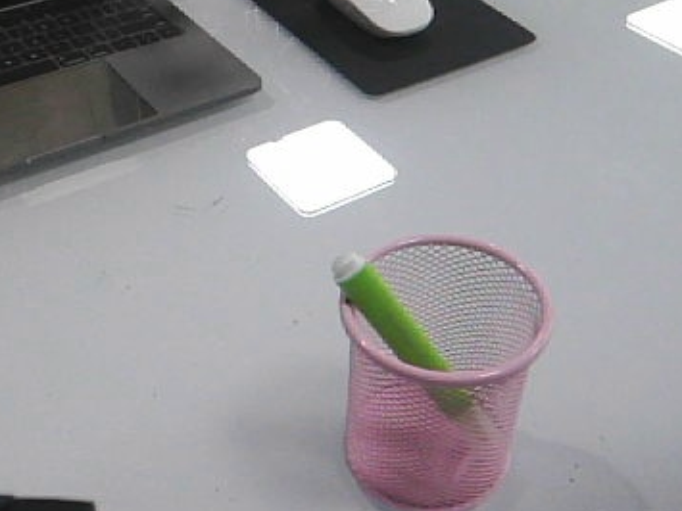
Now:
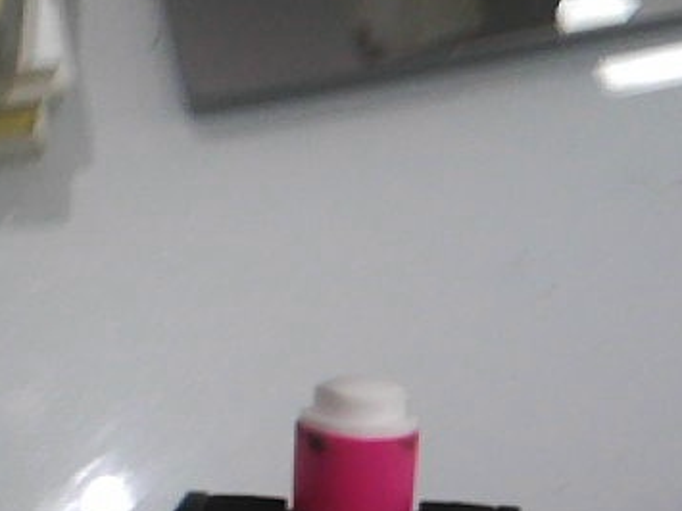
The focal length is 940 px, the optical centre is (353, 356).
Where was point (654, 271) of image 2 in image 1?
[195, 266]
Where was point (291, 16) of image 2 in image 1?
out of view
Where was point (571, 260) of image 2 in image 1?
[137, 271]
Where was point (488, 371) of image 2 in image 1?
[87, 351]
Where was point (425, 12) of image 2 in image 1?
[4, 138]
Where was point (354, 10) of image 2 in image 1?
out of view
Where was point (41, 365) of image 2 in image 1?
out of view
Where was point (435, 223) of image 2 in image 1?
[34, 270]
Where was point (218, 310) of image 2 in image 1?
out of view
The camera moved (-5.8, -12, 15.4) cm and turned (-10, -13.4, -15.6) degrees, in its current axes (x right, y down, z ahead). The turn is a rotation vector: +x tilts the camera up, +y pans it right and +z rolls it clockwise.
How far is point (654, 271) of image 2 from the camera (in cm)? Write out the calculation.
Match in image 1: (195, 266)
Lens distortion: small
Without the rotation = (195, 266) rotated by (10, 13.4, 15.6) degrees = (466, 88)
Parallax in x = 466 - 654 = -188 px
Pixels from centre = 466 - 353 = 113 px
Depth = (focal length * move right - pixels from centre * move ahead) / parallax = (940 * (-5.8) - 113 * 15.4) / (-188) = (-5452 - 1740.2) / (-188) = -7192.2 / (-188) = 38.3 cm
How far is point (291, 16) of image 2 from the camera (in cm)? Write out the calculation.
Match in image 1: out of view, so can't triangulate
Depth: about 45.5 cm
